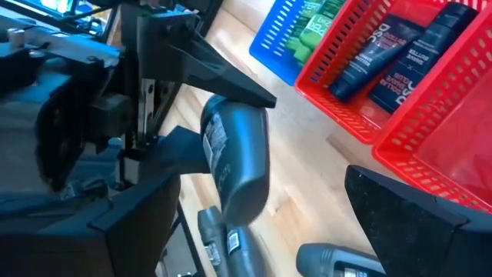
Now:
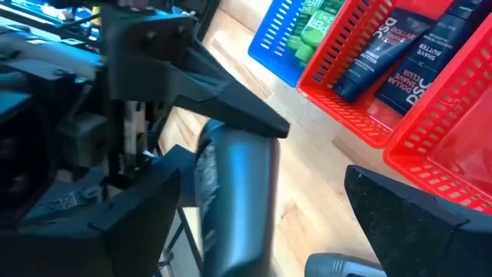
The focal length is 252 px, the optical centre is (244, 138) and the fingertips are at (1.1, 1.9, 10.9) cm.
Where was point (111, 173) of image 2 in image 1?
[126, 147]
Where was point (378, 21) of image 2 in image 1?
[373, 26]
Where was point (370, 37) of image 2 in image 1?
[365, 41]
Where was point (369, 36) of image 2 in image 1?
[364, 40]
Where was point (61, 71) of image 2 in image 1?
[93, 57]
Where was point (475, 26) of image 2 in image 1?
[457, 34]
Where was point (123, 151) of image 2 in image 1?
[136, 129]
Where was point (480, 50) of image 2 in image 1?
[461, 56]
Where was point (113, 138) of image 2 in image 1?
[131, 114]
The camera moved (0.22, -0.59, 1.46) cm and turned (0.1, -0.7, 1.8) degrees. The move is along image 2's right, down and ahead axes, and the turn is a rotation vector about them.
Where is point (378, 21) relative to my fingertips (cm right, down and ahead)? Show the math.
Match in image 1: (373, 26)
Lens distortion: small
Corrected for the turn = (373, 26) rotated by (-0.1, 0.7, -1.8) degrees = (373, 22)
Parallax in x = 373 − 378 = -5 px, too small to triangulate
Estimated depth ≈ 25.8 cm
Right of the camera ≈ 13.9 cm
Down from the camera ≈ -12.1 cm
From the fingertips = (right, down, depth) − fingertips = (13.9, -12.1, 25.8) − (1.1, 1.9, 10.9) = (12.8, -14.0, 14.9) cm
Is that point where the fingertips would close? no
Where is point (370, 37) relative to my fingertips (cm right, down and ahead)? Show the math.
Match in image 1: (365, 41)
Lens distortion: small
Corrected for the turn = (365, 41) rotated by (-0.1, 0.7, -1.8) degrees = (366, 37)
Parallax in x = 366 − 370 = -4 px, too small to triangulate
Estimated depth ≈ 25.7 cm
Right of the camera ≈ 13.1 cm
Down from the camera ≈ -10.4 cm
From the fingertips = (right, down, depth) − fingertips = (13.1, -10.4, 25.7) − (1.1, 1.9, 10.9) = (12.0, -12.3, 14.8) cm
Is that point where the fingertips would close? no
